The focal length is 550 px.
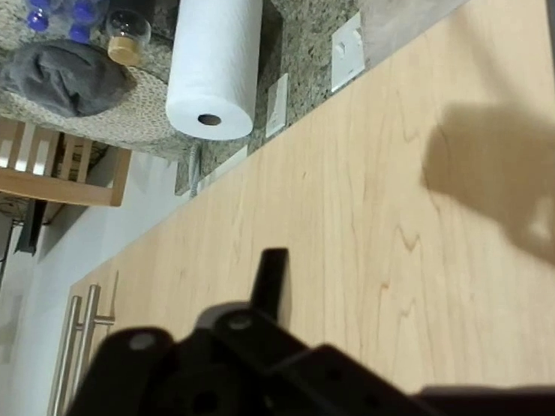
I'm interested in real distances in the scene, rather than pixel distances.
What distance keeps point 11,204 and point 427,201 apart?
3.482 m

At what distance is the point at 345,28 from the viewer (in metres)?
0.933

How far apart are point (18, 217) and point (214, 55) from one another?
2.895 m

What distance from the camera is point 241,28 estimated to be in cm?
102.0

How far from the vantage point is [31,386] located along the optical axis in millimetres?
3082

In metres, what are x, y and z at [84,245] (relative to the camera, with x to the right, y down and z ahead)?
(-0.880, 0.174, 2.652)

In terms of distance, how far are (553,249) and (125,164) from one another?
1701 mm

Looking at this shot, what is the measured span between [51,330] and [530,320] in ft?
10.074

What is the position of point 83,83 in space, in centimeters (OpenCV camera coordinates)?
(-36.9, -24.0, 111.4)

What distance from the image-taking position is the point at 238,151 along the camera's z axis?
1260mm

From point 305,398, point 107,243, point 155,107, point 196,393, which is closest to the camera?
point 305,398

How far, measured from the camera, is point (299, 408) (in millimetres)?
89

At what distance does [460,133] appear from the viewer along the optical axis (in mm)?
214

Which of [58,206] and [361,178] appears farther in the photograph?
[58,206]

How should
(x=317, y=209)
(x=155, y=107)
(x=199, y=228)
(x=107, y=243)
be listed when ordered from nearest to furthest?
(x=317, y=209), (x=199, y=228), (x=155, y=107), (x=107, y=243)

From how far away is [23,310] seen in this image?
12.680ft

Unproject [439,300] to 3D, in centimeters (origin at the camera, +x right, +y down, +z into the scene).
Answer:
(6.2, 3.6, 20.4)

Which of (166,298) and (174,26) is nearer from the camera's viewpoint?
(166,298)

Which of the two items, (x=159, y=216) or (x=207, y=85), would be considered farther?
(x=159, y=216)

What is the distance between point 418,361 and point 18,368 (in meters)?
3.902

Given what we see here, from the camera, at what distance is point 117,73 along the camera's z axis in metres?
1.144

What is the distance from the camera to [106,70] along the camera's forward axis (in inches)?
43.95

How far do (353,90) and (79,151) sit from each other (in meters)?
1.584
